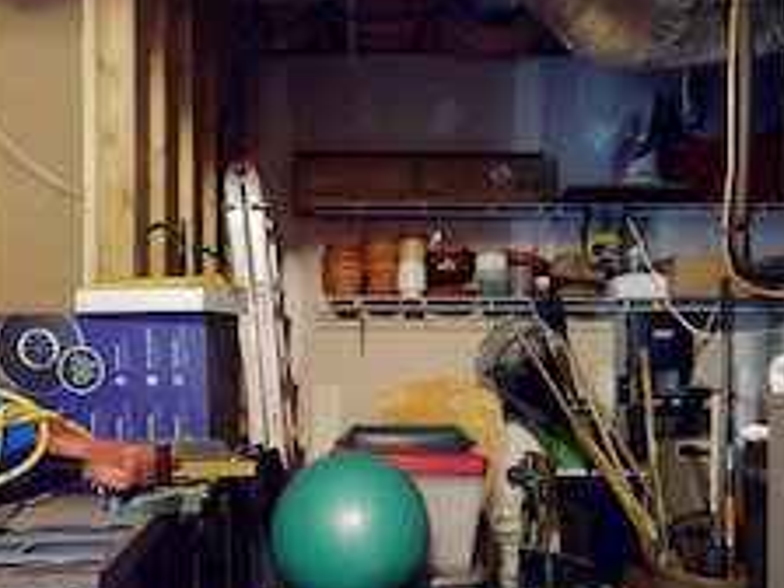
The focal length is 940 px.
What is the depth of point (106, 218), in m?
2.09
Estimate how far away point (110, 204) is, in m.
2.10
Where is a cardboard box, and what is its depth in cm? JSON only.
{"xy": [110, 369], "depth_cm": 187.2}
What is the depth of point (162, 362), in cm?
187.5
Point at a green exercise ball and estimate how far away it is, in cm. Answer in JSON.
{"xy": [348, 530], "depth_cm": 204.2}
